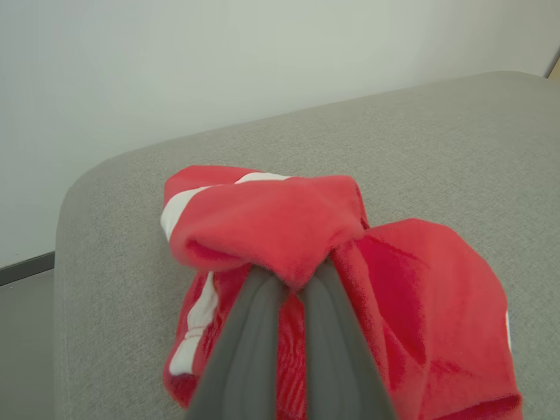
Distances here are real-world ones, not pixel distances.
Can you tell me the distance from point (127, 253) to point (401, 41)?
30.59 inches

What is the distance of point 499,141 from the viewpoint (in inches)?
13.55

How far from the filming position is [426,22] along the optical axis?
71.4 cm

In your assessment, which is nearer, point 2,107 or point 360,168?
point 360,168

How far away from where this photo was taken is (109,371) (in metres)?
0.162

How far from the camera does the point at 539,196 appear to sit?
27.3cm

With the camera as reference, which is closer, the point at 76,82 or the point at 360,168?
the point at 360,168

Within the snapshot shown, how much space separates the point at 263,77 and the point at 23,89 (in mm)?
422

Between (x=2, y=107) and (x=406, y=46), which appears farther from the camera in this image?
(x=406, y=46)

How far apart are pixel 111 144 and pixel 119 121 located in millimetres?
50

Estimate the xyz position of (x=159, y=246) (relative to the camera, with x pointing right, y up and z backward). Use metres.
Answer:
(-0.098, -0.029, -0.231)

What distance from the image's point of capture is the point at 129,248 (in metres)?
0.231

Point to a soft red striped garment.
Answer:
(265, 216)

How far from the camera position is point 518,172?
30.0 cm

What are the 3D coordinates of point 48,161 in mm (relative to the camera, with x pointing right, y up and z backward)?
(-438, 92, -537)

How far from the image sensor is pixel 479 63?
0.881 metres

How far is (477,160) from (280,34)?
17.72 inches

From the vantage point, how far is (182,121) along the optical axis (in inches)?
23.88

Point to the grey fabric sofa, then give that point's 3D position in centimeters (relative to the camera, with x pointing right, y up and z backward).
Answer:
[487,146], at (24.1, 7.4, -33.6)
